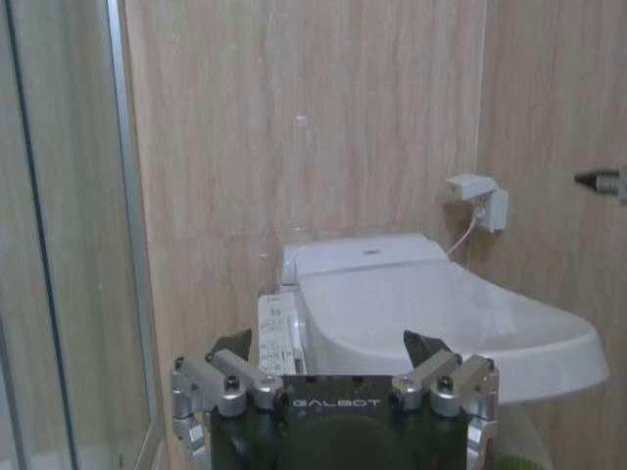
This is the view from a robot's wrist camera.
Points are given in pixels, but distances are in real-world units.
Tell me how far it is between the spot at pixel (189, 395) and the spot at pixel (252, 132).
About 32.7 inches
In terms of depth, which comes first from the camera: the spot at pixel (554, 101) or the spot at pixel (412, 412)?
The spot at pixel (412, 412)
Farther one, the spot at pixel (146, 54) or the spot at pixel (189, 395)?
The spot at pixel (146, 54)
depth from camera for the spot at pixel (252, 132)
About 36.3 inches
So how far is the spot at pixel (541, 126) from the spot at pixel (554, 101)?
About 2.2 inches
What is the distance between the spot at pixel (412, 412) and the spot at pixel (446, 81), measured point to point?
About 41.7 inches
